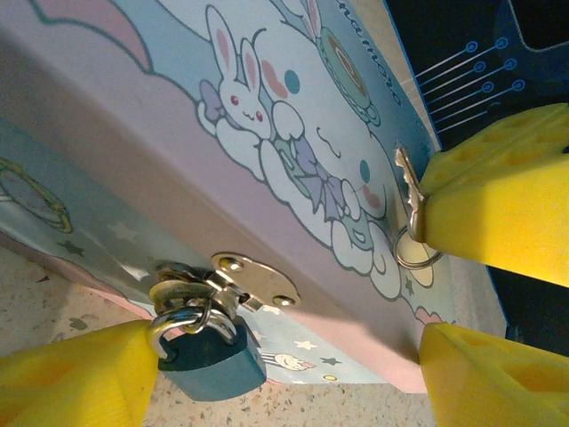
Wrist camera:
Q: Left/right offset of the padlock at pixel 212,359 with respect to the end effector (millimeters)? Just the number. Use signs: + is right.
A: -19
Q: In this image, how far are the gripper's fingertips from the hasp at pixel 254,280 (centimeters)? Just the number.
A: 3.3
